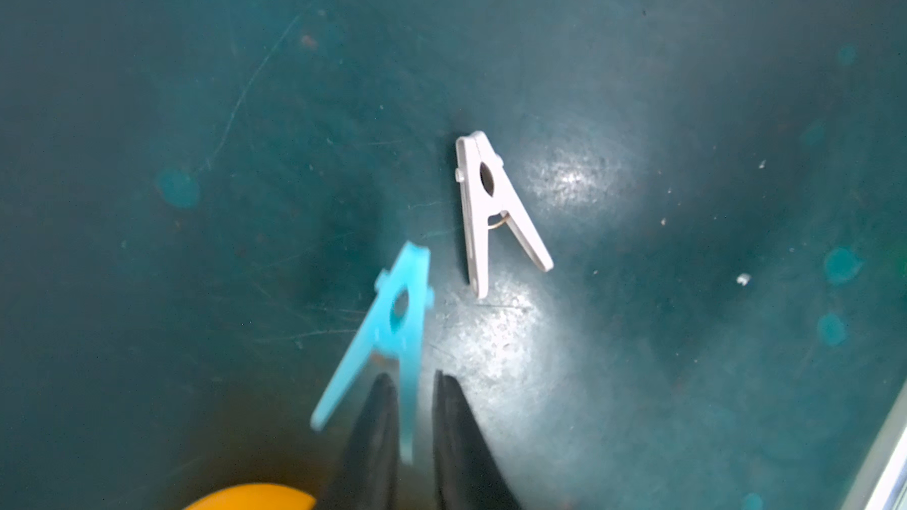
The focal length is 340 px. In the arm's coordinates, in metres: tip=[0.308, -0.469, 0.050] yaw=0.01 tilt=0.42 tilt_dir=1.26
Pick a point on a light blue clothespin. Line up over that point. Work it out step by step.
Light blue clothespin: pixel (391, 336)
Going straight down, the gripper lands at: (409, 345)
Gap right in the image ≈ -0.007 m
Gap up in the image ≈ 0.003 m
Image right, in the arm's axes = (cos(yaw), sin(yaw)) = (cos(0.01), sin(0.01)) = (1.000, 0.010)
Image up, in the arm's axes = (-sin(yaw), cos(yaw)) = (-0.010, 1.000)
Move = gap right × image right + gap up × image up = -0.007 × (1.000, 0.010) + 0.003 × (-0.010, 1.000) = (-0.007, 0.003) m
Target = tip + move = (0.308, -0.469) + (-0.007, 0.003) = (0.301, -0.466) m
Distance to move = √((-0.007)² + 0.003²) = 0.008 m
Lined up to begin with (within 0.02 m)? 0.008 < 0.02, so yes
